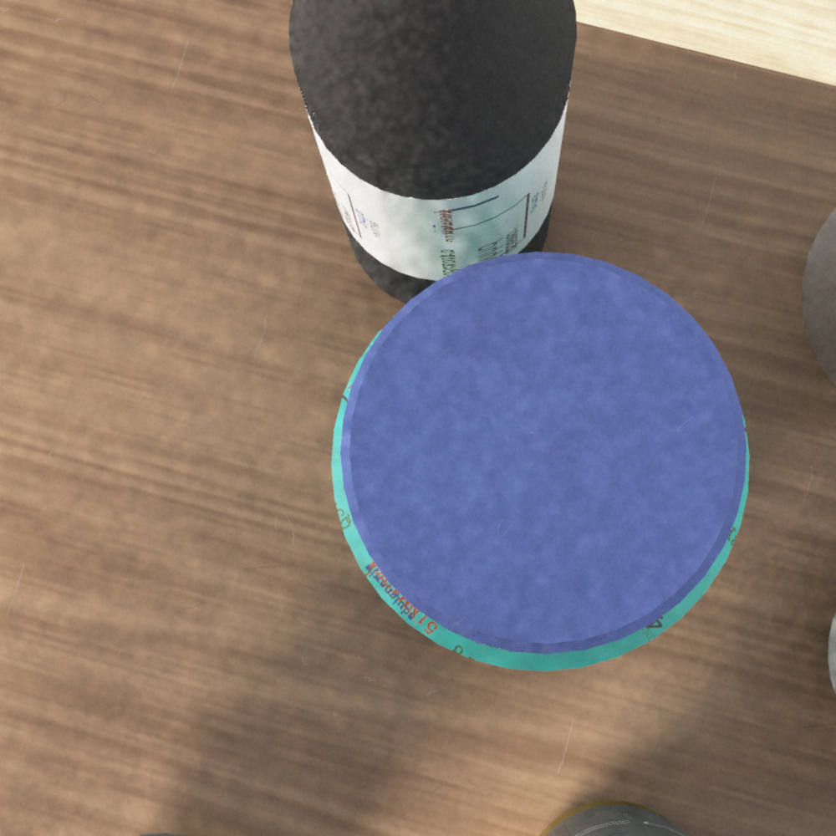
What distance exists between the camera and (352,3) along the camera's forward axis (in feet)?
0.957

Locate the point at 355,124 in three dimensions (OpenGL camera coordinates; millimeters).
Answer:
(-13, 59, -319)

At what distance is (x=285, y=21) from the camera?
18.75 inches

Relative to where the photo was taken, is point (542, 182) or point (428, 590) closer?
point (428, 590)

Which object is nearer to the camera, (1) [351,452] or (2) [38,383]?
(1) [351,452]

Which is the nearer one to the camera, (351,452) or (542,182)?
(351,452)

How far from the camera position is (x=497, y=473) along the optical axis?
31.2 centimetres

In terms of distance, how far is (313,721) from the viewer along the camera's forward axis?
0.445m

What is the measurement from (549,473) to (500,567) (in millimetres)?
21

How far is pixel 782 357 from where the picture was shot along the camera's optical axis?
1.492 feet

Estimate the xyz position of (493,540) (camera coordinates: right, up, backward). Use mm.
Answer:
(15, -24, -310)

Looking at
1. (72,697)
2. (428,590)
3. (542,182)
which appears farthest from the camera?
(72,697)

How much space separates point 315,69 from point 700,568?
0.125m

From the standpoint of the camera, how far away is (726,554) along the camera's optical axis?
12.88 inches

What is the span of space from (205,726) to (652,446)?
0.622ft

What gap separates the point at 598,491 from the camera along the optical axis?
311 mm

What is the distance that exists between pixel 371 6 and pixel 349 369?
184 millimetres

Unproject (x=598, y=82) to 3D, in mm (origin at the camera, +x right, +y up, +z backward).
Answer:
(53, 99, -469)

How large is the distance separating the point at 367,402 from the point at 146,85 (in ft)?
0.656

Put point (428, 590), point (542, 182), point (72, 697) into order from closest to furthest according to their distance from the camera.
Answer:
point (428, 590) < point (542, 182) < point (72, 697)

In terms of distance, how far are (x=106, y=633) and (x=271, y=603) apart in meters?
0.048

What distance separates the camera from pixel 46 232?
1.541 ft

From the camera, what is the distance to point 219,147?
47.1cm
